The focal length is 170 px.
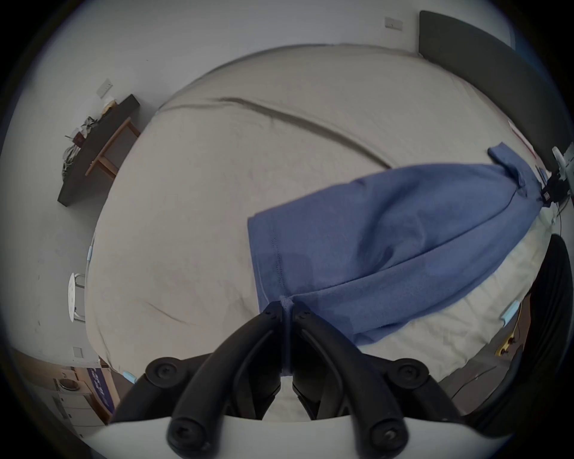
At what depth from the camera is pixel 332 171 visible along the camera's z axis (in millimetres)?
197

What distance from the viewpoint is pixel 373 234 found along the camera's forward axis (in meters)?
0.146

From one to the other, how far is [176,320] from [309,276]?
0.576ft

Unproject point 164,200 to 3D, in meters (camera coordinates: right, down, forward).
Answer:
(-0.223, -0.055, 0.253)

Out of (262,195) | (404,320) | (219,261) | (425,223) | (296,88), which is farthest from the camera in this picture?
(296,88)

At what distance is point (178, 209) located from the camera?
0.232 metres

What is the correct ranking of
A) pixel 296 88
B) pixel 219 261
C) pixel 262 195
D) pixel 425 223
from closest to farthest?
1. pixel 425 223
2. pixel 219 261
3. pixel 262 195
4. pixel 296 88

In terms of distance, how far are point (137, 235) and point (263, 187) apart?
26.4 cm

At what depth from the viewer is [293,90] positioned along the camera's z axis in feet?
1.047

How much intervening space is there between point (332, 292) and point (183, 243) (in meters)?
0.195

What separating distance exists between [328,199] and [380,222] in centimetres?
5.7

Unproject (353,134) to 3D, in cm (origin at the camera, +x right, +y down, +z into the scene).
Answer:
(9.9, -14.6, 21.9)

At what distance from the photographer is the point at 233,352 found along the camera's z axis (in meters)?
0.056

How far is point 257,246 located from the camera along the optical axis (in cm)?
16.4

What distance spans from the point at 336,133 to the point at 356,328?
252 millimetres

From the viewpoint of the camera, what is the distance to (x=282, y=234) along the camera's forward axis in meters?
0.163

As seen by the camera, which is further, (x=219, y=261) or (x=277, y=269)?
(x=219, y=261)

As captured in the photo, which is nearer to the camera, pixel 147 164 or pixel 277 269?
pixel 277 269

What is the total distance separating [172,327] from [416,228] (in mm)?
302

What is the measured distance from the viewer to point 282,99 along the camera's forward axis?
0.305 meters

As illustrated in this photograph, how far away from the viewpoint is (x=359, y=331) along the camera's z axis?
11.7cm

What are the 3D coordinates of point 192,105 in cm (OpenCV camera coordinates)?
(-34.2, -45.1, 44.3)

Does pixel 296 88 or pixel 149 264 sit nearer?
pixel 149 264
